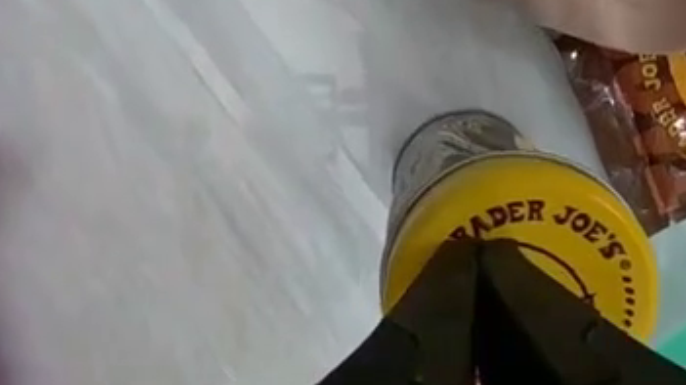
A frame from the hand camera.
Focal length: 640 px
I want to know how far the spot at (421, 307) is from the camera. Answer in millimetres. 78 mm
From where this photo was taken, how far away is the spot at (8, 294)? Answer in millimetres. 234 mm
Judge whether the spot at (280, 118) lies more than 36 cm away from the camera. Nope
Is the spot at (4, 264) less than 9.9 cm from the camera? Nope
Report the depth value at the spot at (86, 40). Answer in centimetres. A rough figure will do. 21 cm
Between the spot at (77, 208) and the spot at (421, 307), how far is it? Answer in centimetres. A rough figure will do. 18 cm
